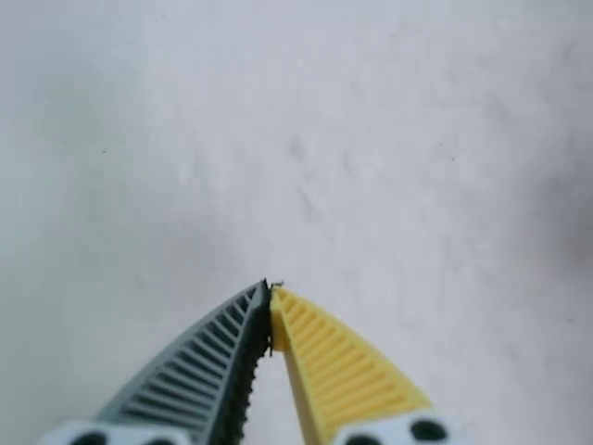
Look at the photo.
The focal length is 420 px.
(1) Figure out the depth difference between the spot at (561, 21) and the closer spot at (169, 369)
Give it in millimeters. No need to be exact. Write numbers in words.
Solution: sixty-nine millimetres
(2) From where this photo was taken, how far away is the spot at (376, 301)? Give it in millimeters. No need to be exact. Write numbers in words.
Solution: one hundred sixty-eight millimetres
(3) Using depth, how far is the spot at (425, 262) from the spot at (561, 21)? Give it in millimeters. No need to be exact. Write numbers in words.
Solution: one hundred six millimetres
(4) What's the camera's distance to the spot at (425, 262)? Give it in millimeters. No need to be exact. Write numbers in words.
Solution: one hundred sixty-five millimetres
